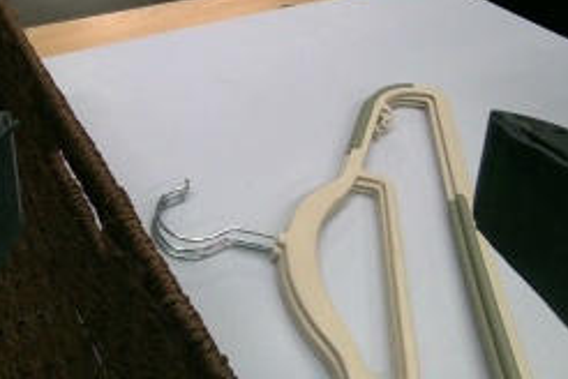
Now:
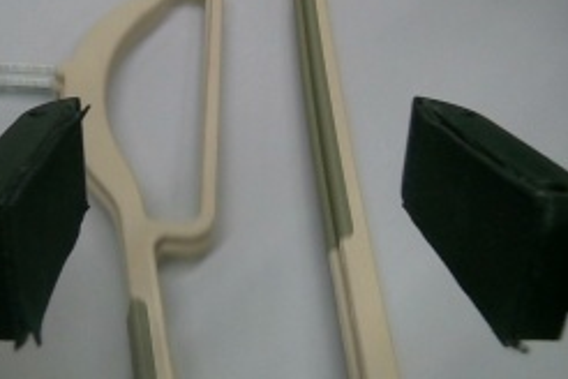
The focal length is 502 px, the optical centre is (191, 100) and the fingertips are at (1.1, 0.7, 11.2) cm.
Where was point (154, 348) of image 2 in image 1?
out of view
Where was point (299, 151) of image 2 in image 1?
[471, 333]
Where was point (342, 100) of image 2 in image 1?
[503, 295]
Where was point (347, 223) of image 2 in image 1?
out of view
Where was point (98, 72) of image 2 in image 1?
[310, 245]
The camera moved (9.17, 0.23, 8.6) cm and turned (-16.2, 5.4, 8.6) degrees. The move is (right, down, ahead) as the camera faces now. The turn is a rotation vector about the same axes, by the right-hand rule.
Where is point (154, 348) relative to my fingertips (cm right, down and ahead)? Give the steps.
In image 1: out of view, so can't triangulate
Depth by eye ≈ 17.0 cm
Right of the camera = (x − centre x) × depth / focal length = (154 − 191) × 17.0 / 502 = -1.3 cm
Down from the camera = (y − centre y) × depth / focal length = (348 − 100) × 17.0 / 502 = 8.4 cm
From the fingertips = (right, down, depth) − fingertips = (-1.3, 8.4, 17.0) − (1.1, 0.7, 11.2) = (-2.4, 7.7, 5.8) cm
Would the fingertips close on that exact spot? no
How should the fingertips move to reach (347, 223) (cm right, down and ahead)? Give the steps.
In image 1: out of view, so can't triangulate
Depth by eye ≈ 19.5 cm
Right of the camera = (x − centre x) × depth / focal length = (347 − 191) × 19.5 / 502 = 6.1 cm
Down from the camera = (y − centre y) × depth / focal length = (223 − 100) × 19.5 / 502 = 4.8 cm
From the fingertips = (right, down, depth) − fingertips = (6.1, 4.8, 19.5) − (1.1, 0.7, 11.2) = (5.0, 4.1, 8.3) cm
Would the fingertips close on that exact spot? no
